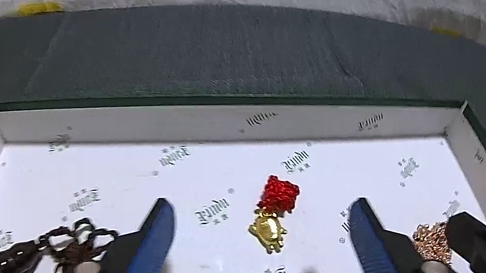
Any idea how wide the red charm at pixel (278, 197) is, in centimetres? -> 1.7 cm
